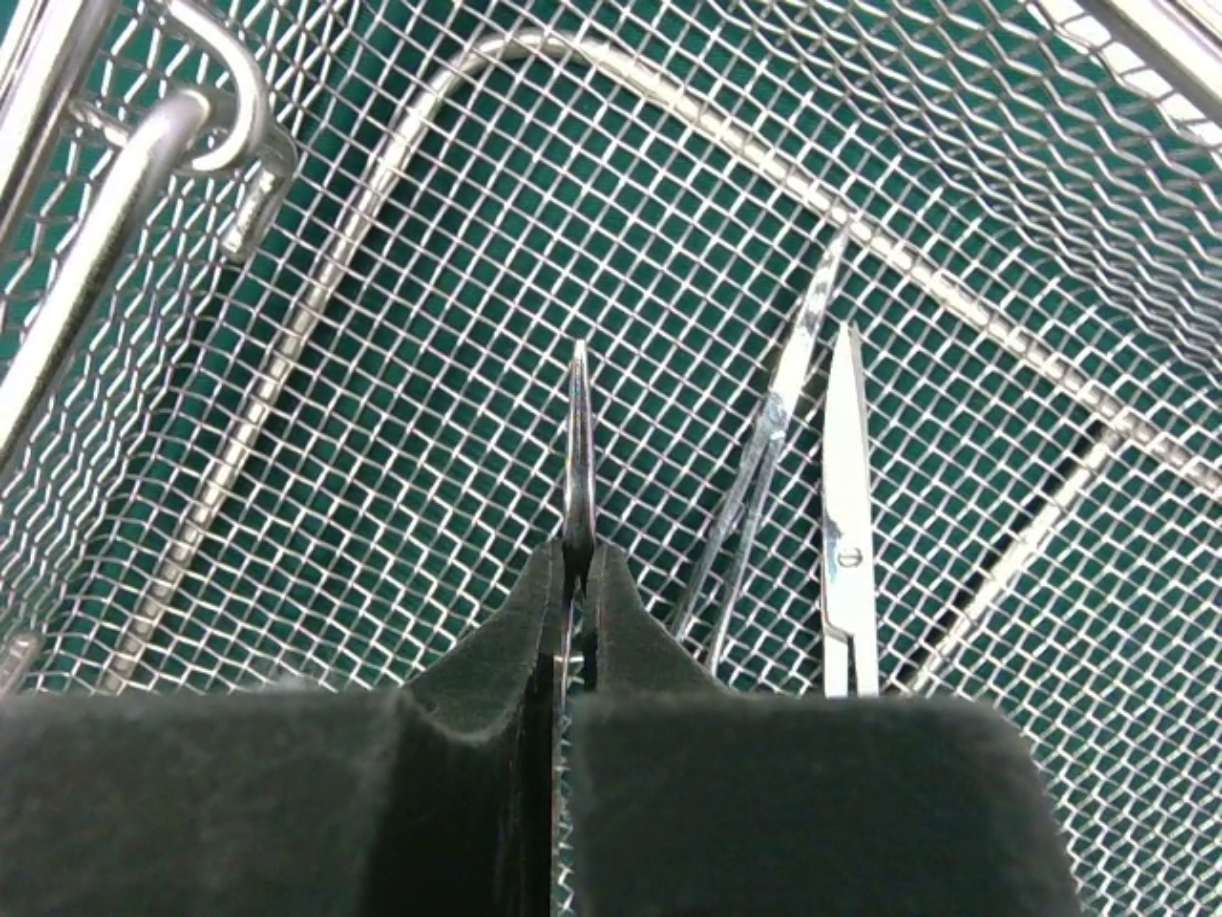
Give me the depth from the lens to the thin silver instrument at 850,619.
about 15.9 cm
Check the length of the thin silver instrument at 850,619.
about 7.1 cm
